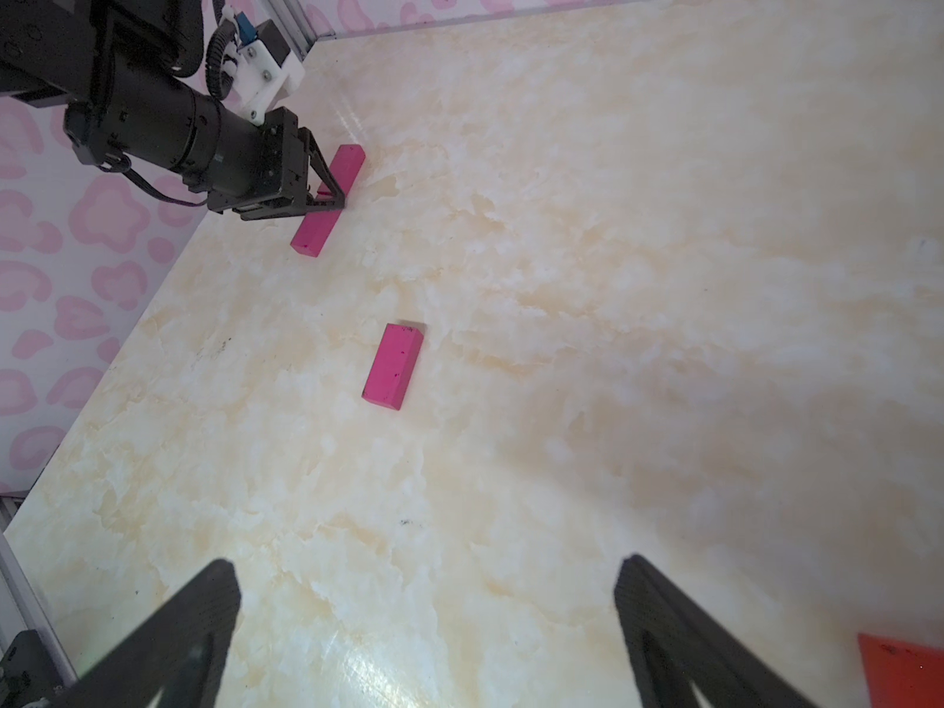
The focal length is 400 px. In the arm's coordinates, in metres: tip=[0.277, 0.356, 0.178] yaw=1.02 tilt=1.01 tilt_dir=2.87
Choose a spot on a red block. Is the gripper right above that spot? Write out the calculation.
Red block: at (386, 384)
Spot straight below the gripper: (534, 583)
Error right in the picture ≈ -0.092 m
Error up in the picture ≈ 0.123 m
Picture right, in the arm's axes = (cos(yaw), sin(yaw)) = (cos(1.02), sin(1.02)) = (0.523, 0.852)
Picture up, in the arm's axes = (-sin(yaw), cos(yaw)) = (-0.852, 0.523)
Move = error right · picture right + error up · picture up = -0.092 · (0.523, 0.852) + 0.123 · (-0.852, 0.523) = (-0.153, -0.014) m
Goal = tip + move = (0.277, 0.356) + (-0.153, -0.014) = (0.124, 0.342) m
Distance to move = √((-0.153)² + (-0.014)²) = 0.154 m
Lined up (within 0.02 m)? 0.154 ≥ 0.02, so no
